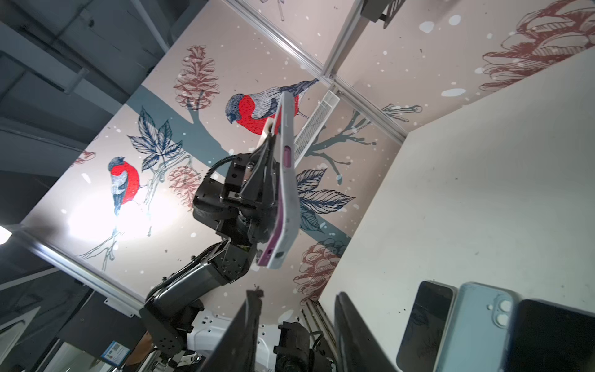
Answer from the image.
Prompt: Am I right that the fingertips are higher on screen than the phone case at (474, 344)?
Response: Yes.

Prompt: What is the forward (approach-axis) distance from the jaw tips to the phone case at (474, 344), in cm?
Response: About 9.9 cm, forward only.

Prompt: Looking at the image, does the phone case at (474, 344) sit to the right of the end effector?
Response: yes

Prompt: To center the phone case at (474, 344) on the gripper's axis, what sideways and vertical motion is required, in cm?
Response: It's 24.6 cm to the right and 22.7 cm down.

